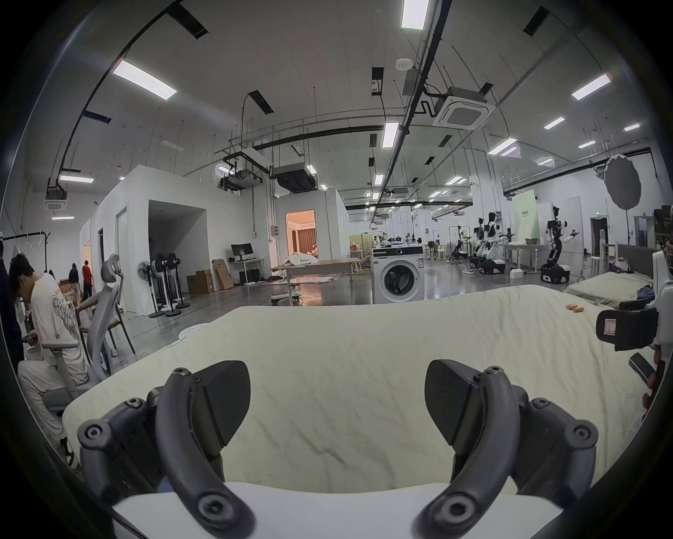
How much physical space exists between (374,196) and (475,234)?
4.87 meters

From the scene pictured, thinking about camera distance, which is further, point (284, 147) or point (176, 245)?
point (284, 147)

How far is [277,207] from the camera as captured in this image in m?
7.16

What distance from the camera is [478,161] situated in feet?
17.72

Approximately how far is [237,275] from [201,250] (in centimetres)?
144.1

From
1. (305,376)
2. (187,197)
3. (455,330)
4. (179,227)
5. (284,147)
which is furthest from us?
(284,147)

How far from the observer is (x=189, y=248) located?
4.77 m

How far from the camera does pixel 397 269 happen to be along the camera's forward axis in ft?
7.30

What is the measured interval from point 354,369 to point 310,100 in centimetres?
654.9

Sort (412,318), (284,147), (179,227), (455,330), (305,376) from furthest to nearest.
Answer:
1. (284,147)
2. (179,227)
3. (412,318)
4. (455,330)
5. (305,376)

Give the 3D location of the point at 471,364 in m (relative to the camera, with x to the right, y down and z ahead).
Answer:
(0.349, 0.245, 0.398)

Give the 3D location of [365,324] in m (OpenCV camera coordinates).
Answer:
(0.116, 0.219, 0.778)

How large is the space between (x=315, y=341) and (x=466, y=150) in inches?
337.62

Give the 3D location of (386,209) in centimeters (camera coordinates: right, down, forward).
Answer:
(210.1, -257.7, 809.1)

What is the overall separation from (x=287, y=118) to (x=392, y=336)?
6.96 metres

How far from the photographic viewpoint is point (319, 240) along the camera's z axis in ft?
23.59

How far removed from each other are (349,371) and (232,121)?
7.28m

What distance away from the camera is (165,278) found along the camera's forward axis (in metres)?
2.99

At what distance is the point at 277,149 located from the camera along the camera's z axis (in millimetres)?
6406

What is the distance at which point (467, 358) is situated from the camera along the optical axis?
1.420 feet

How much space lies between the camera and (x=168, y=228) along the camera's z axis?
15.615ft

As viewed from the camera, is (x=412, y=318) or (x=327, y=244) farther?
(x=327, y=244)
